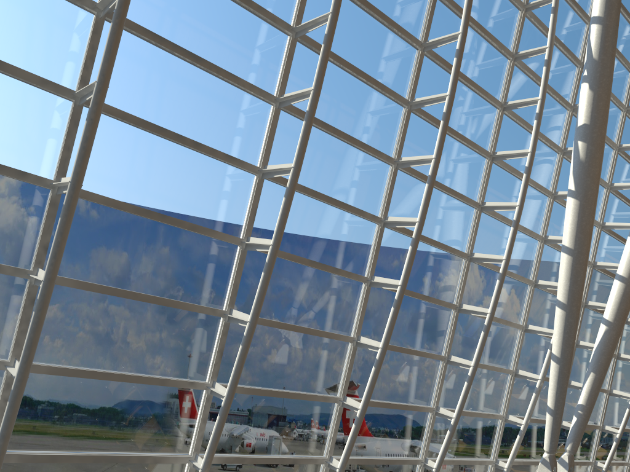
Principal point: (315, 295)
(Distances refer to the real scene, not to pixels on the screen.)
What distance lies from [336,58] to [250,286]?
3.99 meters

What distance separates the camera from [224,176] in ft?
26.1

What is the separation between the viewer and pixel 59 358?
6872 mm

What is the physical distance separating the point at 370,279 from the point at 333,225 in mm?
1295

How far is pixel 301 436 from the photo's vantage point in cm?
944

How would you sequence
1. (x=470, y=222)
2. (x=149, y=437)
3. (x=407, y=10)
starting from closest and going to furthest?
(x=149, y=437) < (x=407, y=10) < (x=470, y=222)

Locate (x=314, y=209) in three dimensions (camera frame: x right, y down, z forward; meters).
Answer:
(-0.01, -1.43, 9.04)

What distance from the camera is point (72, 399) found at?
7.02m

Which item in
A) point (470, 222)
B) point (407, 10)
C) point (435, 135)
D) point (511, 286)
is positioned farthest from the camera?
point (511, 286)

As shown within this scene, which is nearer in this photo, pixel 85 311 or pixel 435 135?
pixel 85 311

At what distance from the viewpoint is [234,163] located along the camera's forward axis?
26.1ft

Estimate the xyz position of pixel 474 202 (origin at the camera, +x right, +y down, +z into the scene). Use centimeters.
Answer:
(336, -195, 1146)

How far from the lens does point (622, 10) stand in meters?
14.4

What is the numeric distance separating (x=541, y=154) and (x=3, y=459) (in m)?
12.4

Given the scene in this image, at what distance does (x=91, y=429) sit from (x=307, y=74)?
6.20 metres

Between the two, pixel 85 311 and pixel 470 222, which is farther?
pixel 470 222

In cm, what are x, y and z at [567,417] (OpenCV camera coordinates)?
(710, 346, 1525)

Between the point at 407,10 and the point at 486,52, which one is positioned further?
the point at 486,52

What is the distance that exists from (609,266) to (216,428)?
11914 millimetres

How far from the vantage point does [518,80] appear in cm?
1204

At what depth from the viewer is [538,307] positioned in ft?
44.7

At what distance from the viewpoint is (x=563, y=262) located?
11.2m

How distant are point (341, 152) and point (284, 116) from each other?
1262mm
